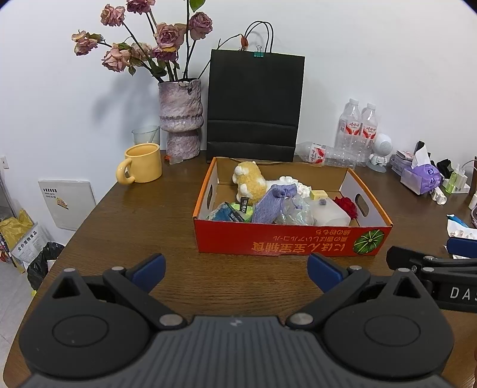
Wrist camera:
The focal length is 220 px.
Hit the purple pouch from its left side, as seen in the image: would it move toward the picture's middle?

No

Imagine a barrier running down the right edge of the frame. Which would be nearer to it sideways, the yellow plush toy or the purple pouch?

The purple pouch

